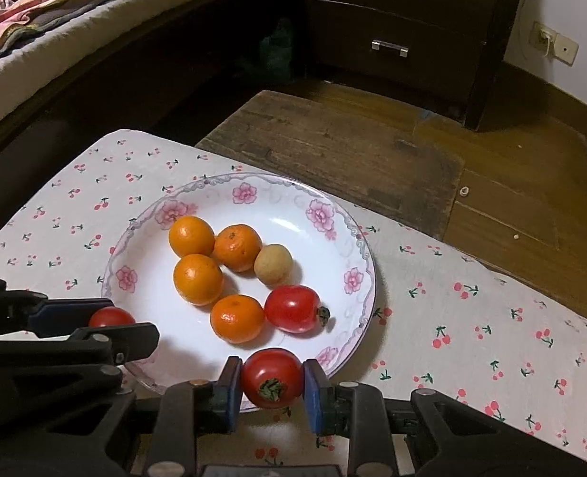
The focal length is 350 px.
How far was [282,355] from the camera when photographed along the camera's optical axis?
0.438ft

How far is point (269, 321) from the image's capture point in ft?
0.768

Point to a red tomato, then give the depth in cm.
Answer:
(293,308), 21.5 cm

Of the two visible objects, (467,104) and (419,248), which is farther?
(467,104)

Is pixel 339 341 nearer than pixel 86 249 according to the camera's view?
Yes

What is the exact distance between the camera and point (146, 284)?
0.801ft

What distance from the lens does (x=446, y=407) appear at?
0.077m

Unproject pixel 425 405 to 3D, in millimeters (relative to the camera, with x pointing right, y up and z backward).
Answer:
(35, -42, -79)

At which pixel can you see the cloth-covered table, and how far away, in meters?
[480, 325], 0.233 meters

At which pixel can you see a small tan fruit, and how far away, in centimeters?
(273, 265), 23.8 centimeters

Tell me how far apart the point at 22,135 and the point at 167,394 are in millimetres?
407

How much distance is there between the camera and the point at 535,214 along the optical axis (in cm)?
68.4

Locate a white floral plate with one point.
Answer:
(342, 235)

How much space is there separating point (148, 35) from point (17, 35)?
22.1cm

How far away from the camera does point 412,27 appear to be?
2.364 feet

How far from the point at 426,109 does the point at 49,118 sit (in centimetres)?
88.5

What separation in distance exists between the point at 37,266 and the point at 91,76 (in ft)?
0.926

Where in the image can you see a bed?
(4, 25)

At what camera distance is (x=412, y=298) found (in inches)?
9.82

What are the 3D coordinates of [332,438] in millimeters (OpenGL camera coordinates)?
(26, -122, -192)

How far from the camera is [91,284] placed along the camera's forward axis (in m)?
0.257

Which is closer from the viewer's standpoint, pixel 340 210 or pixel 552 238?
pixel 340 210
